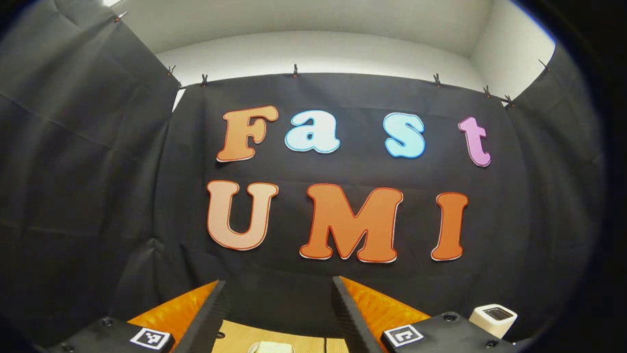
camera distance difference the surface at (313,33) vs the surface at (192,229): 45.1 in
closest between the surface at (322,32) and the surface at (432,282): the surface at (432,282)
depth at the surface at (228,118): 39.8 in
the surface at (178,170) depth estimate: 35.8 in
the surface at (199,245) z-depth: 32.6 in
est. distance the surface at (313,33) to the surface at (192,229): 97.8 in
